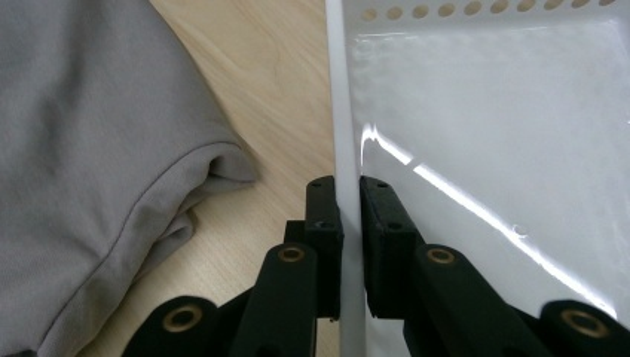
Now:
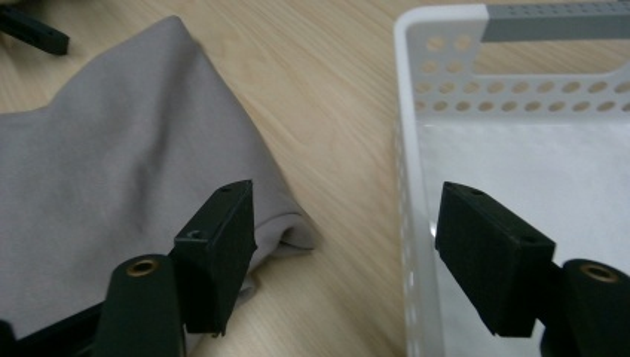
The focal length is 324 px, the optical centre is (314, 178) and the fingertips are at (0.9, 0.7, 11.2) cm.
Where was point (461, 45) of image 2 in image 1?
out of view
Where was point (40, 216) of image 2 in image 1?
out of view
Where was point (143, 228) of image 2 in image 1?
[55, 170]
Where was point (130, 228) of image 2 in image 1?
[37, 171]
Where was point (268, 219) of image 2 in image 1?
[192, 149]
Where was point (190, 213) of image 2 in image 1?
[111, 151]
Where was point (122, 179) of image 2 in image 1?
[24, 117]
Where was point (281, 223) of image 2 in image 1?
[208, 153]
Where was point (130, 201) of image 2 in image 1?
[36, 142]
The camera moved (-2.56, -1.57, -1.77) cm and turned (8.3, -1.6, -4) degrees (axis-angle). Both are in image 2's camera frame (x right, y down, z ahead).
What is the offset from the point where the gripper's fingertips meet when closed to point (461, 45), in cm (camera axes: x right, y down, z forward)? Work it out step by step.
Match in image 1: out of view, so can't triangulate
Depth by eye: about 16.8 cm
Right of the camera = (x - centre x) * depth / focal length = (461 - 314) * 16.8 / 324 = 7.6 cm
Down from the camera = (y - centre y) * depth / focal length = (45 - 178) * 16.8 / 324 = -6.9 cm
From the fingertips = (right, down, depth) - fingertips = (7.6, -6.9, 16.8) - (0.9, 0.7, 11.2) = (6.7, -7.6, 5.6) cm
If I closed now, would that point be between the fingertips? no
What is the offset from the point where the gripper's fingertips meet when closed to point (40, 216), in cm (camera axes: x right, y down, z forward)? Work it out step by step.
Match in image 1: out of view, so can't triangulate
Depth by eye: about 15.7 cm
Right of the camera = (x - centre x) * depth / focal length = (40 - 314) * 15.7 / 324 = -13.3 cm
Down from the camera = (y - centre y) * depth / focal length = (216 - 178) * 15.7 / 324 = 1.8 cm
From the fingertips = (right, down, depth) - fingertips = (-13.3, 1.8, 15.7) - (0.9, 0.7, 11.2) = (-14.2, 1.1, 4.5) cm
If I closed now, would that point be between the fingertips? no
